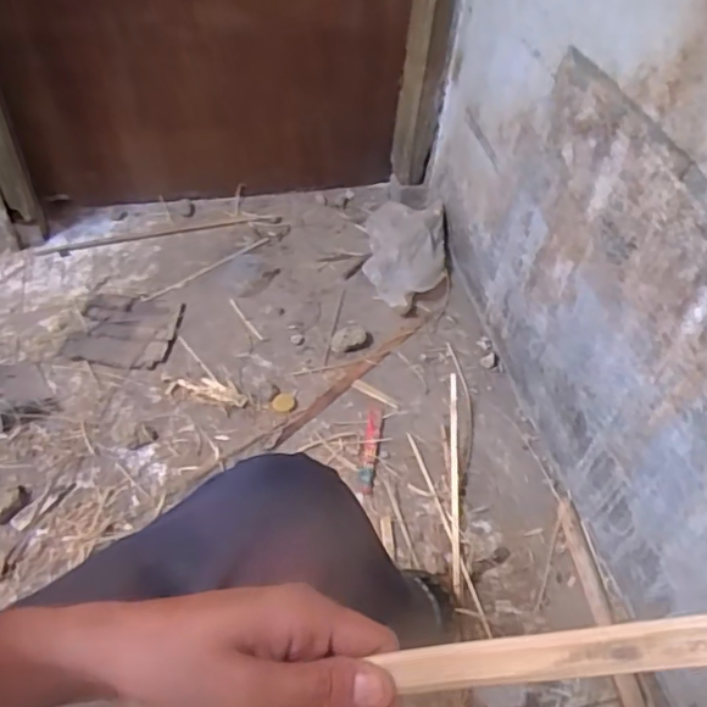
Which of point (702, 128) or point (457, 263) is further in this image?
point (457, 263)

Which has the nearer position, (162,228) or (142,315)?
(142,315)

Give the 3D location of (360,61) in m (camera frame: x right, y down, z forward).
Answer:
(0.014, -0.591, 1.382)

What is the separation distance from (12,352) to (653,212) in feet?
3.514

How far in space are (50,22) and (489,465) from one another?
44.11 inches

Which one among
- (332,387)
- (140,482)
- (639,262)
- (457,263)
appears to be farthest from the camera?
(457,263)

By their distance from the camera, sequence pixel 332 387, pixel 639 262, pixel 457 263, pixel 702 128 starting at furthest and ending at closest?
pixel 457 263
pixel 332 387
pixel 639 262
pixel 702 128

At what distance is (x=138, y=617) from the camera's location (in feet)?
1.038

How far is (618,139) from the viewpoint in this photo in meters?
0.880

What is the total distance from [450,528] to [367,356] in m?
0.359

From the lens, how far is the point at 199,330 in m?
1.278

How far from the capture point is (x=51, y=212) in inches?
58.81

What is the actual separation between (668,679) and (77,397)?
3.259 feet

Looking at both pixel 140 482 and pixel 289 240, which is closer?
pixel 140 482

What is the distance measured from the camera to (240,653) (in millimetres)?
304

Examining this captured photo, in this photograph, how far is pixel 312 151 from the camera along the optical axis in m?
1.531

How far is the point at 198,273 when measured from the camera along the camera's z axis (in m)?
1.387

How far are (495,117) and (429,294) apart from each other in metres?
0.353

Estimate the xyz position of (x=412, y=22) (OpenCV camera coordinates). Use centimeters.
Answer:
(11.2, -62.8, 129.5)

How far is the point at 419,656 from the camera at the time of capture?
1.013 feet

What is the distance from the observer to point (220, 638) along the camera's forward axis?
30.4 cm

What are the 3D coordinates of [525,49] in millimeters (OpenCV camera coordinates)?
(268, -473, 1061)

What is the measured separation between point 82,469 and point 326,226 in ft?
2.365
